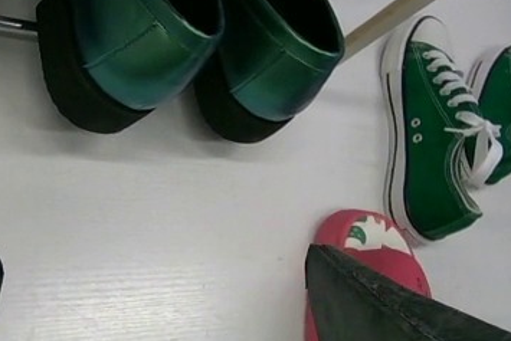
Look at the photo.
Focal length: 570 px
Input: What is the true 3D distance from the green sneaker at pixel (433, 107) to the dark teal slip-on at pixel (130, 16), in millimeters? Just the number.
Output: 353
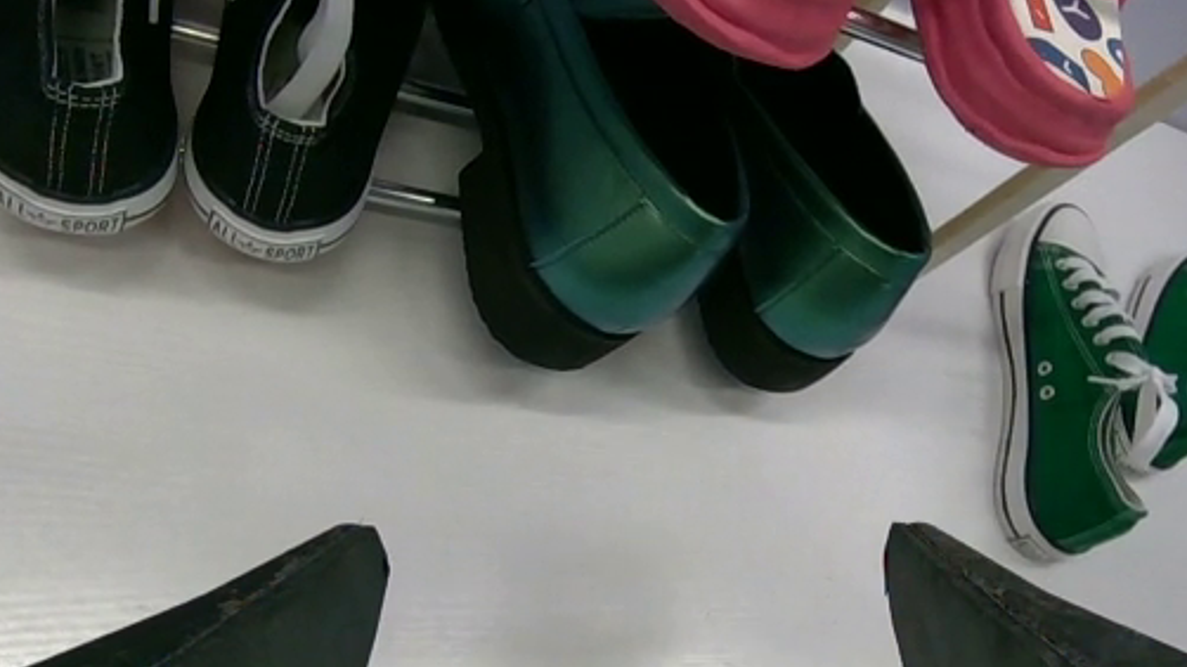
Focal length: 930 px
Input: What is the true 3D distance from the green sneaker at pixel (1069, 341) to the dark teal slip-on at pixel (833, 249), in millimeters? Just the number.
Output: 248
